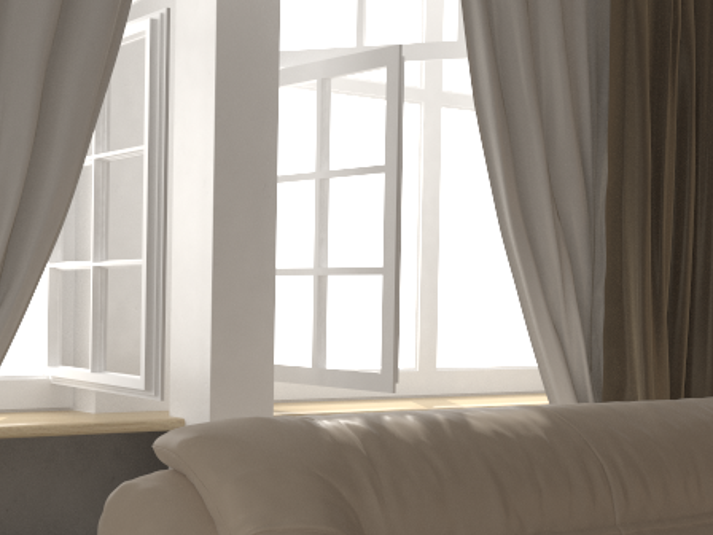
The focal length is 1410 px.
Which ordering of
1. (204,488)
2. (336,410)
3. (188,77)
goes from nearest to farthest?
(204,488) → (188,77) → (336,410)

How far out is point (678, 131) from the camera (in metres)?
4.15

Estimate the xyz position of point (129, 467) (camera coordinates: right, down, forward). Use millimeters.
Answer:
(-629, 554, 3871)

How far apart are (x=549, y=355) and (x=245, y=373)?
0.85 meters

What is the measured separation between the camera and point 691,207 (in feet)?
13.5

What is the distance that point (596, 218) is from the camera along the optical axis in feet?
13.3

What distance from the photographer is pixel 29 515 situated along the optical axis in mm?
3681

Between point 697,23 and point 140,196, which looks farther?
point 697,23

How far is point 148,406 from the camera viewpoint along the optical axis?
12.8 ft

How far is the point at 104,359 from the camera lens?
3.55 metres

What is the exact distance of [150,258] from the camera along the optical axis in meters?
3.28

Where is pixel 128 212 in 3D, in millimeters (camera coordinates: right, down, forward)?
(-630, -151, 3878)

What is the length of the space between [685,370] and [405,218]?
110 centimetres

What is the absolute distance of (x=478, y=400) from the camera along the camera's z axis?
4.61 m

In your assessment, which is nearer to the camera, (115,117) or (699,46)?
(115,117)

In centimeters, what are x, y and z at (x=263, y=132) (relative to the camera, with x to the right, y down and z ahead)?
(-25, -35, 372)

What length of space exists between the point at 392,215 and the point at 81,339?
927 mm

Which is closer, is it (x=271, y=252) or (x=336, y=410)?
(x=271, y=252)

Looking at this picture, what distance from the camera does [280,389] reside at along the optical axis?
4.33 meters

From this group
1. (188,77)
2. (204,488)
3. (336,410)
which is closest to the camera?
(204,488)

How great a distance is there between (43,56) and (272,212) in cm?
98

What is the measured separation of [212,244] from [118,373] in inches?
16.3

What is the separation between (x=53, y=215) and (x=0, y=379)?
0.96 m
